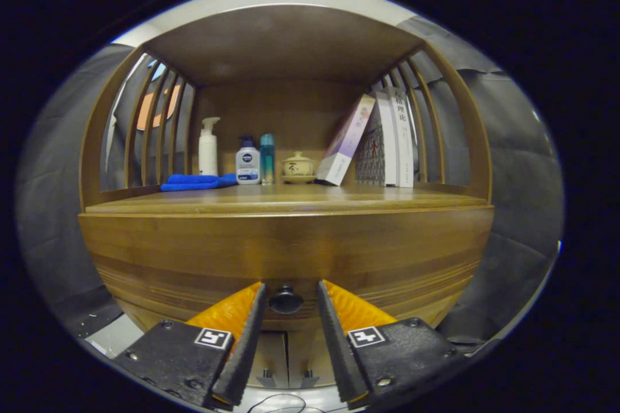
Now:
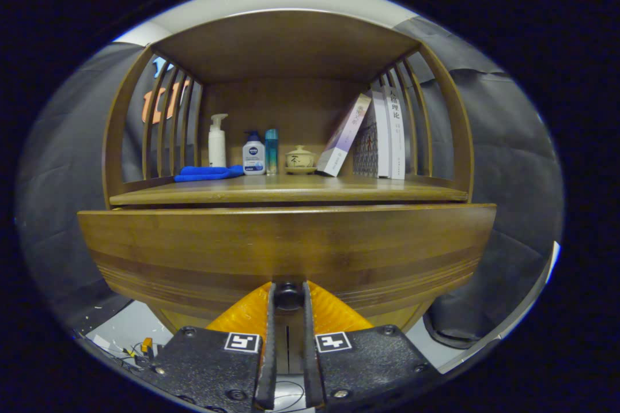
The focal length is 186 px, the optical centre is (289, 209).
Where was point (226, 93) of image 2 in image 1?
[219, 96]
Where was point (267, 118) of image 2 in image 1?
[262, 122]
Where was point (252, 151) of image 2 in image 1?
[246, 158]
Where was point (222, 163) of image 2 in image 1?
[213, 171]
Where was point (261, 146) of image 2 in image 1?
[256, 153]
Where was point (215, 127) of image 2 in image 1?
[207, 131]
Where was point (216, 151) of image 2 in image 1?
[207, 158]
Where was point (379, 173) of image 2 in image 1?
[386, 180]
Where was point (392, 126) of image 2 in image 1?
[399, 129]
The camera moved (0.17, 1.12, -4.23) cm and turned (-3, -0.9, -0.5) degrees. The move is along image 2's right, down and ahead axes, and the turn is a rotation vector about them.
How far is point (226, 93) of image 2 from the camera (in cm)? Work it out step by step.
In image 1: (219, 96)
Lens distortion: too large to triangulate
Estimated depth ~ 43.4 cm
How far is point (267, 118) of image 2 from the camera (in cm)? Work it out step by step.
In image 1: (262, 122)
Lens distortion: too large to triangulate
Estimated depth ~ 46.9 cm
